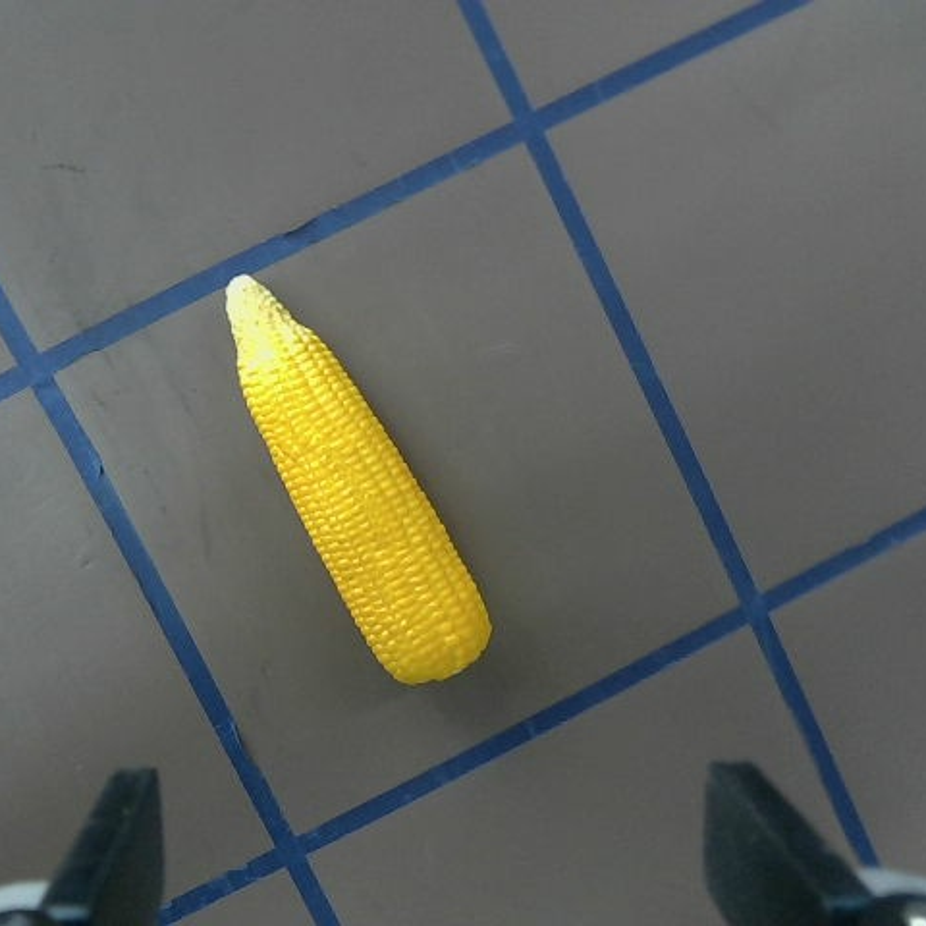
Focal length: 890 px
open gripper how much for the corn in centimeters? Answer in a sentence. Answer: The physical width of the corn comes out to 4.7 centimeters.
Work out how far the corn is from the camera's viewpoint. Use centimeters. Answer in a sentence. Answer: The camera's distance to the corn comes out to 35.2 centimeters.
what length is the corn
Use centimeters. Answer in a sentence. Answer: The estimated length of the corn is 18.2 centimeters.
